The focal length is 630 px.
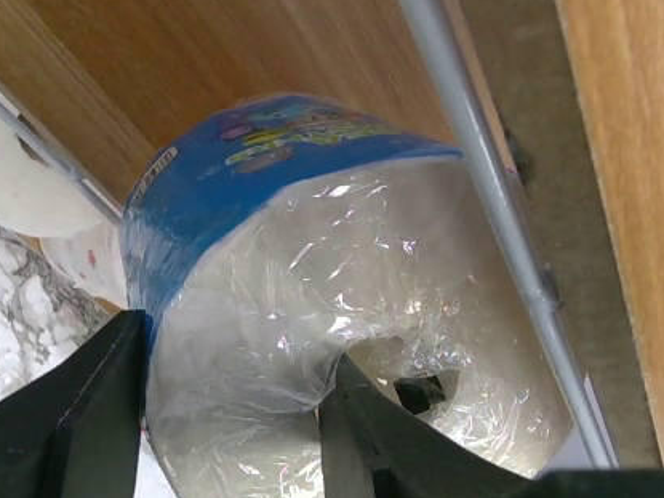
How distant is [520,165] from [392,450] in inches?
1.58

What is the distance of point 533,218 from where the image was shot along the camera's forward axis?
75mm

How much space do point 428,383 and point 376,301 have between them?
0.027 meters

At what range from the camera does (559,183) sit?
0.218 ft

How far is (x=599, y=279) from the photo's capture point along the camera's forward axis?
76mm

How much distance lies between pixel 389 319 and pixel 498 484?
0.063m

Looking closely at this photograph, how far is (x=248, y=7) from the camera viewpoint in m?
0.227

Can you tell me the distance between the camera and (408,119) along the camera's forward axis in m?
0.302

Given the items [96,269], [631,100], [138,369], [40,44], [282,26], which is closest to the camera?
[631,100]

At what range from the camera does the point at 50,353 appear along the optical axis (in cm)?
45.4

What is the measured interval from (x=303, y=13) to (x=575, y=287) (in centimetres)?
19.6

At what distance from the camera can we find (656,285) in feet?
0.274

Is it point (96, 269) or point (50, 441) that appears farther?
point (96, 269)

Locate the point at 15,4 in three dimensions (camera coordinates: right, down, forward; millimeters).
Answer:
(-89, -69, 171)

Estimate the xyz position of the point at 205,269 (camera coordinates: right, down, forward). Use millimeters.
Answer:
(-24, 4, 117)

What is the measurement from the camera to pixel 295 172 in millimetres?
125

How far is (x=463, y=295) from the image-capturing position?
140 millimetres

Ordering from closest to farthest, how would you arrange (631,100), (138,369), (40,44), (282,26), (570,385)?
(631,100), (570,385), (138,369), (40,44), (282,26)

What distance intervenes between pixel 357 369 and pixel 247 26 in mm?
154

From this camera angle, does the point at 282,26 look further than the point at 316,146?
Yes

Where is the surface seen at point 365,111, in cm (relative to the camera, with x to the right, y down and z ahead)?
(1.4, -6.0, 28.0)

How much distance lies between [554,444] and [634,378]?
0.079 m
